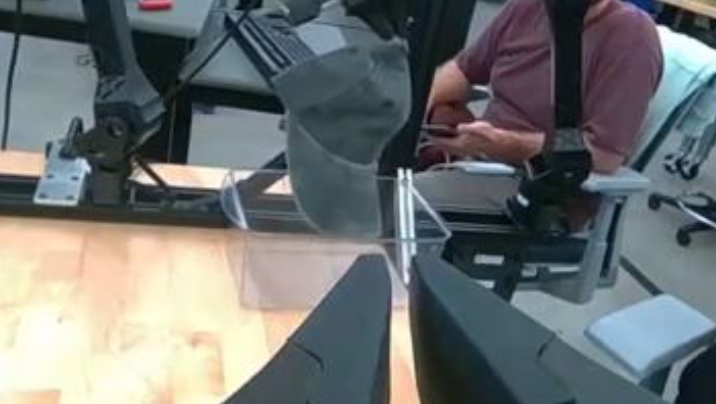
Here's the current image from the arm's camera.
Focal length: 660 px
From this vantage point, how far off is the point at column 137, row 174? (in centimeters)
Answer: 90.8 cm
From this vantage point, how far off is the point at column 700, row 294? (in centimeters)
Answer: 279.7 cm
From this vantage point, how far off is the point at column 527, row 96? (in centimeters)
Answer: 162.2 cm
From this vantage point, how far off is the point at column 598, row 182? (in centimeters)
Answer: 153.8 cm
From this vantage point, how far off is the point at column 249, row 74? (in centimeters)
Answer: 123.1 cm
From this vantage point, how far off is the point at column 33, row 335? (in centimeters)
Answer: 60.5 cm
